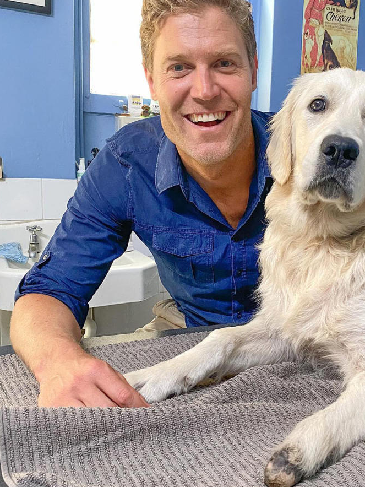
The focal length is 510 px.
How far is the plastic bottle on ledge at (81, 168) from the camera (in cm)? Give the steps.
Edges: (81, 158), (78, 181)
Physical size ≈ 11.3 cm
Apparent size = √((81 − 78)² + (181 − 158)²) = 23 px
Depth = focal length × physical size ÷ apparent size = 510 × 11.3 ÷ 23 = 250.6 cm
